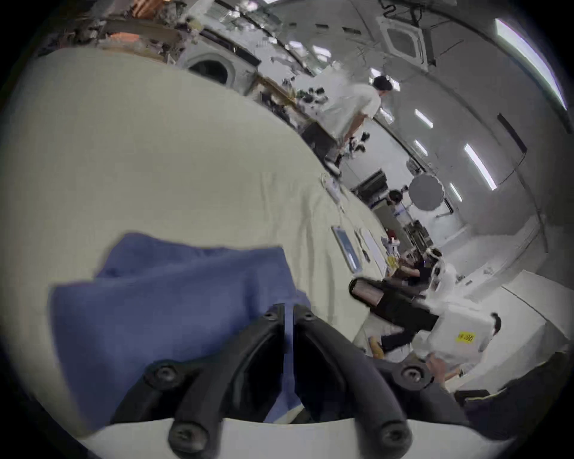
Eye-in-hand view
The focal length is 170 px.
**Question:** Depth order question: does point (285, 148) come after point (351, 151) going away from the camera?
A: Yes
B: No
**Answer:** B: No

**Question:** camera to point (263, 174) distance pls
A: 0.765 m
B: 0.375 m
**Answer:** B: 0.375 m

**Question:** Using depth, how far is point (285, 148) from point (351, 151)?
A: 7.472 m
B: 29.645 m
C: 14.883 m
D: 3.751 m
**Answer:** D: 3.751 m

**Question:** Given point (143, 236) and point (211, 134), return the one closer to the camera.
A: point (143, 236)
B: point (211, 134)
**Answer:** A: point (143, 236)

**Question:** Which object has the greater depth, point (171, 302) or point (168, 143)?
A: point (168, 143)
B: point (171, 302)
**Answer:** A: point (168, 143)

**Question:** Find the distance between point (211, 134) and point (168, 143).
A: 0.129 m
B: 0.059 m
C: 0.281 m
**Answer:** A: 0.129 m

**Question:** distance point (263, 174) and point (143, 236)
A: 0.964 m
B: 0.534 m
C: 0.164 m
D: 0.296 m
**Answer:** D: 0.296 m

